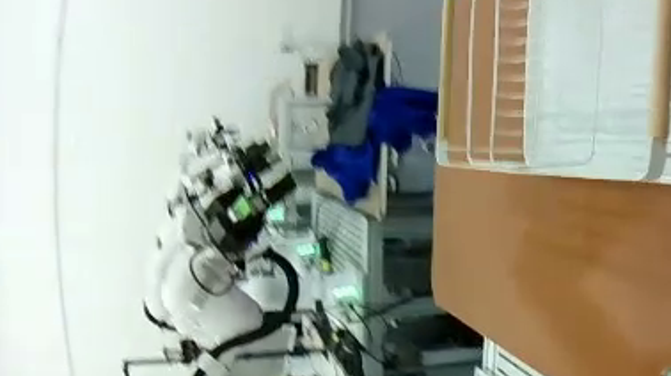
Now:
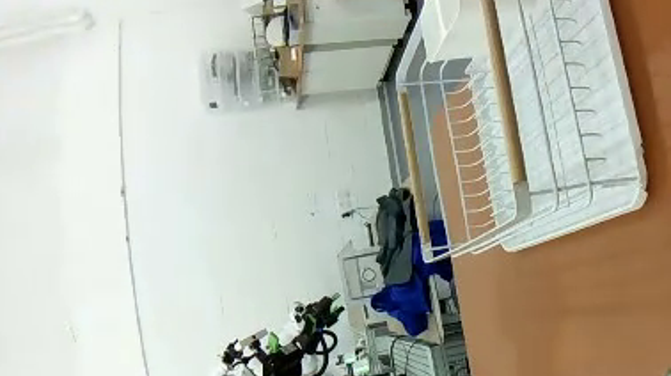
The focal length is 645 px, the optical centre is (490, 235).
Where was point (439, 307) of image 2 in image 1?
[386, 180]
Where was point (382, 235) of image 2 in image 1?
[337, 87]
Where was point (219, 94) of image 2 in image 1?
out of view
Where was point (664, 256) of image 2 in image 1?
out of view
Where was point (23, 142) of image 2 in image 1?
out of view
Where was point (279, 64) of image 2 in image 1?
out of view
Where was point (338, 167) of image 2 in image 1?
out of view
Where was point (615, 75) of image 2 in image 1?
out of view
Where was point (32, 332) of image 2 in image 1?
out of view
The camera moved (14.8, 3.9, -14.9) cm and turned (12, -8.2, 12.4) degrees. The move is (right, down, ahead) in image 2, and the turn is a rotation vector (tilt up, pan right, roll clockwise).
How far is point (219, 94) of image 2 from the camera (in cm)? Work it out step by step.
Match in image 1: out of view, so can't triangulate
Depth by eye ≈ 507.8 cm
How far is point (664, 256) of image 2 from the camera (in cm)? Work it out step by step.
Match in image 1: out of view, so can't triangulate
Depth by eye ≈ 61.1 cm
